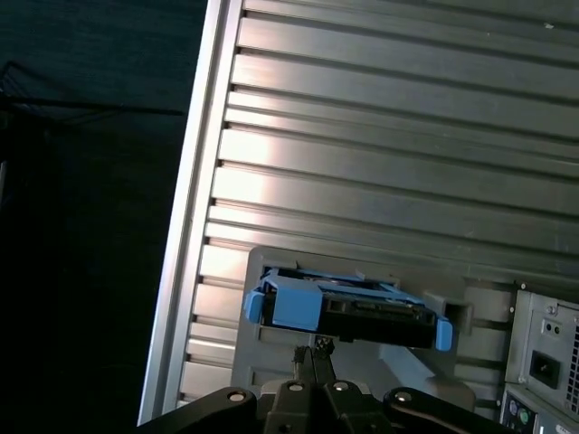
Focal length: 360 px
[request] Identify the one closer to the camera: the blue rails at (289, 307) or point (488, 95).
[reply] The blue rails at (289, 307)
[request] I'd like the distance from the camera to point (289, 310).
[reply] 20.2 cm
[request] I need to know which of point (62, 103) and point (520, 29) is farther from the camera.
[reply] Point (62, 103)
